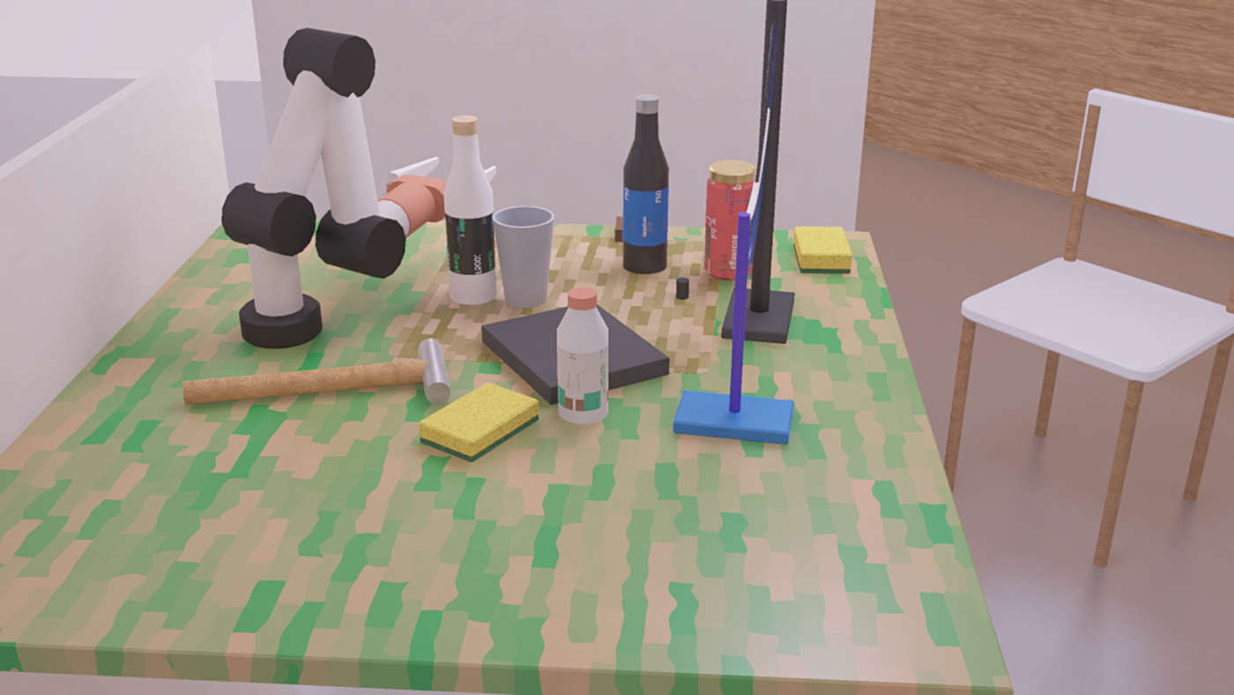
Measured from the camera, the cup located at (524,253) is 5.2 feet away.
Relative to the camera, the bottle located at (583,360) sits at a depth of 4.4 feet.
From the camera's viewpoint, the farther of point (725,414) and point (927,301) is point (927,301).
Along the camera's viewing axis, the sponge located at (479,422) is 4.3 feet out.
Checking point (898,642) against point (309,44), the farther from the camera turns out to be point (309,44).
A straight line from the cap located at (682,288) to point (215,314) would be 1.9 feet long.
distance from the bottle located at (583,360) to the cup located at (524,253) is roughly 1.0 feet
